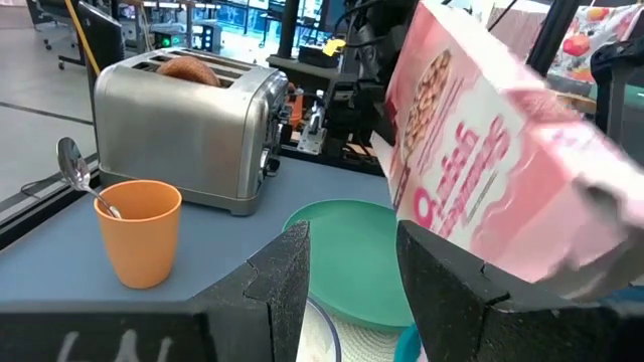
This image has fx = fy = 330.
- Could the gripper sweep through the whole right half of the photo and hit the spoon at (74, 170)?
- no
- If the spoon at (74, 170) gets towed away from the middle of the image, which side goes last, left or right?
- right
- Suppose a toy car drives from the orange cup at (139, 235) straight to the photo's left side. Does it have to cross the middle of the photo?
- no
